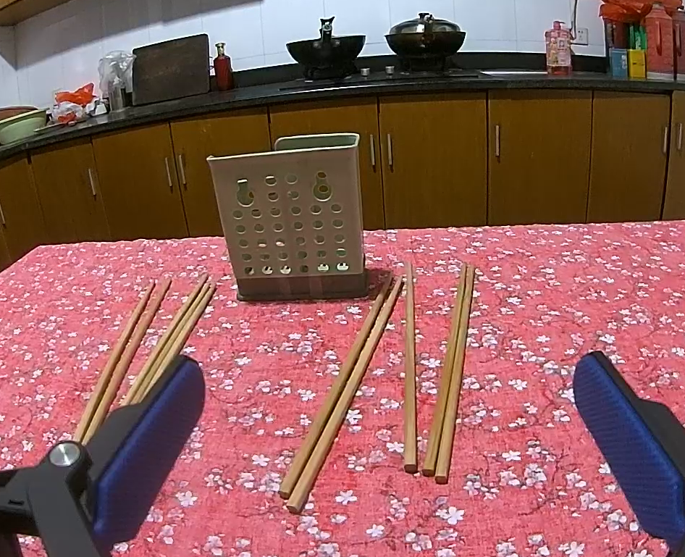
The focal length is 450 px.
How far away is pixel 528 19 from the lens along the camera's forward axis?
1.703 meters

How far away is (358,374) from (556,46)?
200.0 centimetres

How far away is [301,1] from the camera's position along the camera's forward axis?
5.736 feet

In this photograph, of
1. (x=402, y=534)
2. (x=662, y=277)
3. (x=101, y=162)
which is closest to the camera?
(x=402, y=534)

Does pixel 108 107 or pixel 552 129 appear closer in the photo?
pixel 552 129

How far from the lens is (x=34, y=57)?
1.882 meters

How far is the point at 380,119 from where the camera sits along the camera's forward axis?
1.438 m

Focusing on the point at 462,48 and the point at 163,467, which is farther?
the point at 462,48

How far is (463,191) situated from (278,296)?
1.254 m

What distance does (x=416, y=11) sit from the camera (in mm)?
1736

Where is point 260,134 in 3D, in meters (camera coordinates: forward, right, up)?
(1.478, -0.294, 0.495)

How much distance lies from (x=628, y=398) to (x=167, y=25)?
7.665ft

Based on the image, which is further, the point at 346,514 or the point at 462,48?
the point at 462,48

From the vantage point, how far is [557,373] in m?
0.288

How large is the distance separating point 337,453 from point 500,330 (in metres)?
0.174

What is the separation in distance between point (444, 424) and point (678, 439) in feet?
0.665

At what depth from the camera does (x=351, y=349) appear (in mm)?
341

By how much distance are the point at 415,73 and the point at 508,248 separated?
4.239ft

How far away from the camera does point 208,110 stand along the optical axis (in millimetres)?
1449

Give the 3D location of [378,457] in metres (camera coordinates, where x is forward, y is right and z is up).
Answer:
(0.249, 0.019, -0.106)

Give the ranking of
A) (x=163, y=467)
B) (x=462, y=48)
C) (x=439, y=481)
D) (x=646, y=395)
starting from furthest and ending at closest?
(x=462, y=48), (x=646, y=395), (x=439, y=481), (x=163, y=467)

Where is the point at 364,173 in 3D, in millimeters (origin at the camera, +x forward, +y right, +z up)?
(1525, 75, 366)

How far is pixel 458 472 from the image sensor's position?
23.0cm
